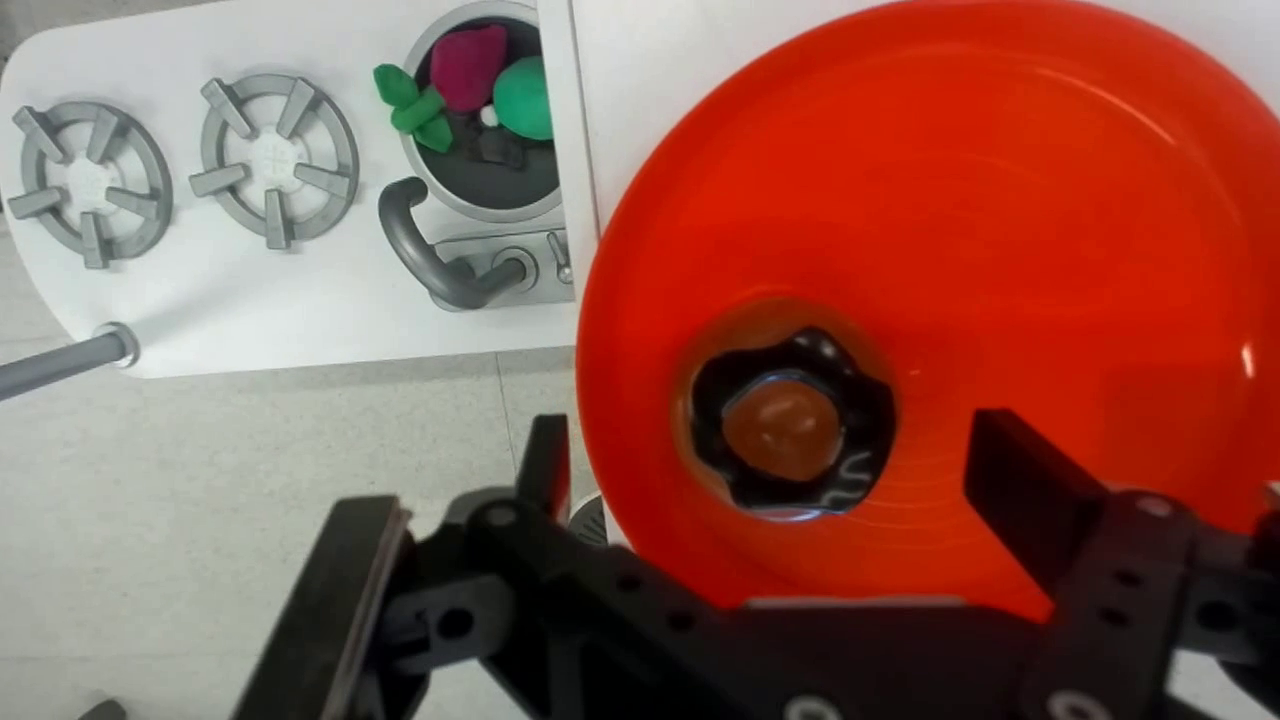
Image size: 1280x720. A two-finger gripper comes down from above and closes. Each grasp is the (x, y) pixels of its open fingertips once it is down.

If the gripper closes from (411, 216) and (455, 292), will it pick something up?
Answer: No

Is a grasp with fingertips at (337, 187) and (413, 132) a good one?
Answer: No

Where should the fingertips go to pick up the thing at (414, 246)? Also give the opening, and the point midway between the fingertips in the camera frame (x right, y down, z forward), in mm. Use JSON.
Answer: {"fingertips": [[405, 280], [467, 233]], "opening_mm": 54, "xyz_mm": [-130, -66, 474]}

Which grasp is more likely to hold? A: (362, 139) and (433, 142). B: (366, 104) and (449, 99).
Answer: B

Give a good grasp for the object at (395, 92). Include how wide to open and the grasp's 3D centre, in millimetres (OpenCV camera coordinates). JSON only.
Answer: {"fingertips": [[368, 136], [439, 62]], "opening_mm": 81, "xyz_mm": [-182, -201, 569]}

